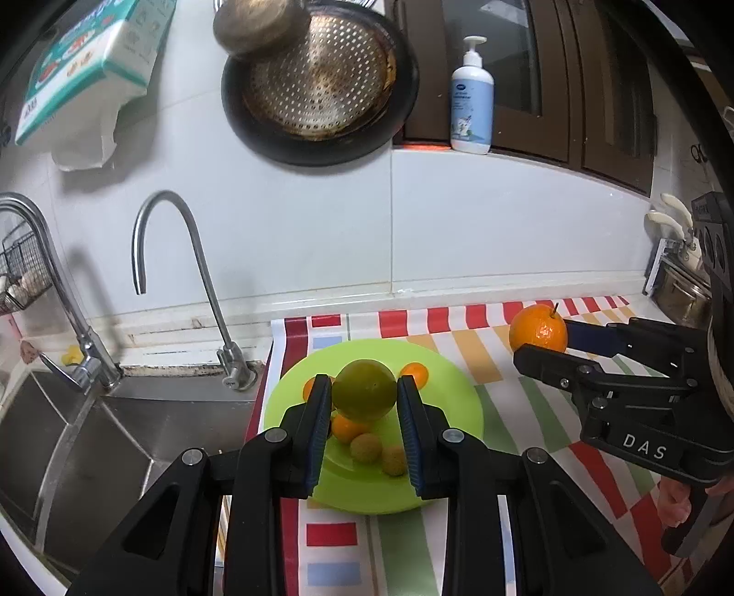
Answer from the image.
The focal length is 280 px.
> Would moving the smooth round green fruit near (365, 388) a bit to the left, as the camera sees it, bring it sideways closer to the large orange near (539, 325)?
no
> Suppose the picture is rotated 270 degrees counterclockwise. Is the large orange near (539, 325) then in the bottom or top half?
bottom
